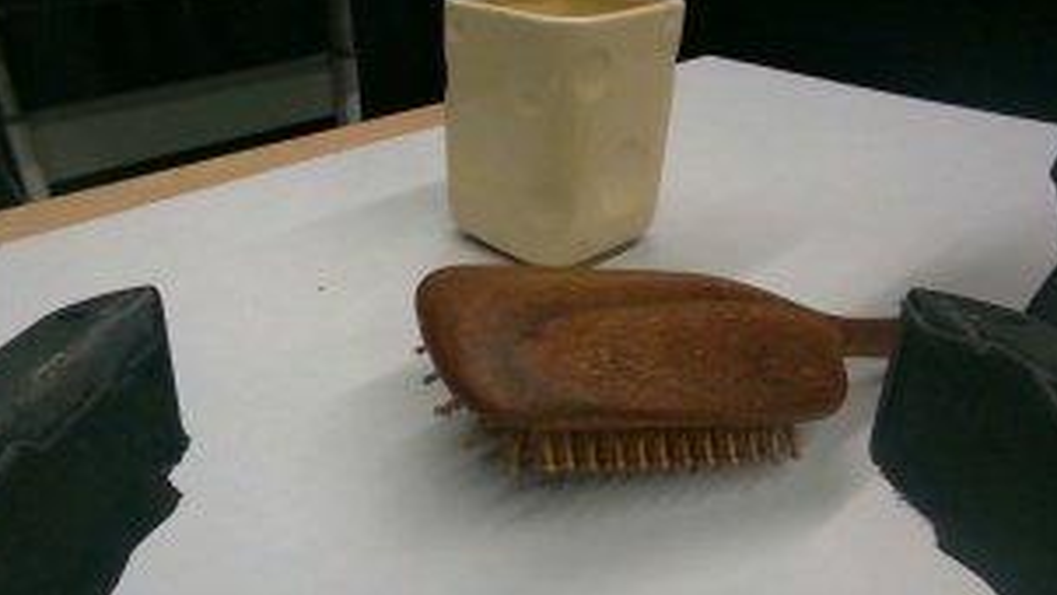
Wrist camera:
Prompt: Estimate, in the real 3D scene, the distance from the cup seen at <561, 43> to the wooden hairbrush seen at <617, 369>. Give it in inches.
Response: Approximately 5.4 inches.

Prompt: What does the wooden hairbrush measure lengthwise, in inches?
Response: Approximately 4.8 inches.

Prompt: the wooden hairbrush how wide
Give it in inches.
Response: Approximately 2.5 inches.

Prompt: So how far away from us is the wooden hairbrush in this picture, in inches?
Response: Approximately 8.7 inches.

